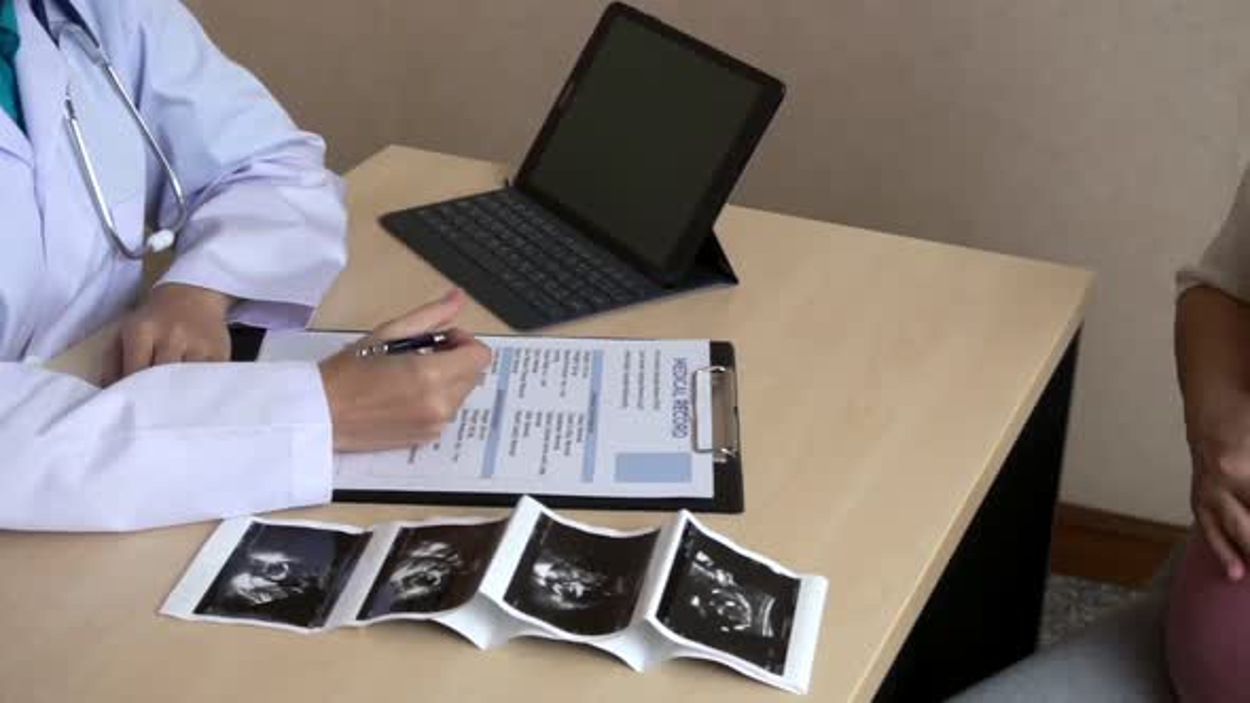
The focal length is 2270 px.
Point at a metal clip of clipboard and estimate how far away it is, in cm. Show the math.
Position in the image: (719, 413)
Edges: (715, 367), (721, 462)
Span in the image = √((721 - 715)² + (462 - 367)²) = 95 px
Real span ≈ 5.9 cm
Depth = focal length × real span / span in the image = 2270 × 5.9 / 95 = 141.0 cm
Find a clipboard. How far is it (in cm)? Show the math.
Position in the image: (698, 505)
Edges: (231, 356), (740, 454)
Span in the image = √((740 - 231)² + (454 - 356)²) = 518 px
Real span ≈ 32.0 cm
Depth = focal length × real span / span in the image = 2270 × 32.0 / 518 = 140.2 cm
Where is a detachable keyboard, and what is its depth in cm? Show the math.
Position in the image: (520, 259)
Edges: (388, 217), (655, 297)
Span in the image = √((655 - 388)² + (297 - 217)²) = 279 px
Real span ≈ 19.6 cm
Depth = focal length × real span / span in the image = 2270 × 19.6 / 279 = 159.5 cm
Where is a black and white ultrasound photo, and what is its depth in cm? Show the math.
Position in the image: (282, 574)
Edges: (195, 606), (367, 541)
Span in the image = √((367 - 195)² + (606 - 541)²) = 184 px
Real span ≈ 10.3 cm
Depth = focal length × real span / span in the image = 2270 × 10.3 / 184 = 127.1 cm
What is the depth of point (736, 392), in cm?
143.6
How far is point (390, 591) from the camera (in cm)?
125.1
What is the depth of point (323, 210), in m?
1.625
